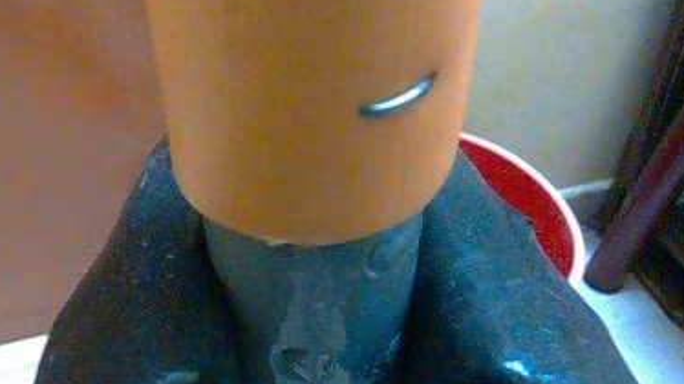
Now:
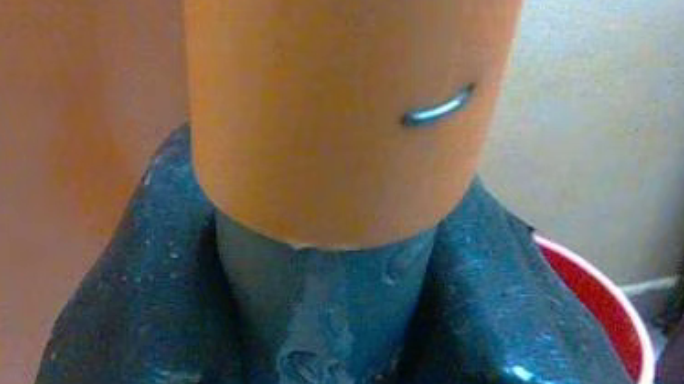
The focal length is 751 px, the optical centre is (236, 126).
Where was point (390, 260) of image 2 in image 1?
on the gripper
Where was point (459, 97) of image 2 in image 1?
moved
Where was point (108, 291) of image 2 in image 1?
on the gripper
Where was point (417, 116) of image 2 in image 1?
moved
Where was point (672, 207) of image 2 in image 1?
[609, 107]
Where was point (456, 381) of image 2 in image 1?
on the gripper
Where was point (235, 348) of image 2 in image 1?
on the gripper
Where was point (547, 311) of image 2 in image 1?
on the gripper
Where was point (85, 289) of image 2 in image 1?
on the gripper
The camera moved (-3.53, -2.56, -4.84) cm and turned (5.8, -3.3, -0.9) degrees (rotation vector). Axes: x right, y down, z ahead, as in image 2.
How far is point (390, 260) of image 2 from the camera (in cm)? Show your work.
Same point in image 1: it moves with the camera, so can't triangulate
Estimated depth ~ 6.4 cm
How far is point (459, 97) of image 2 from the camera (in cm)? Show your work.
Same point in image 1: it moved, so can't triangulate
Estimated depth ~ 5.9 cm
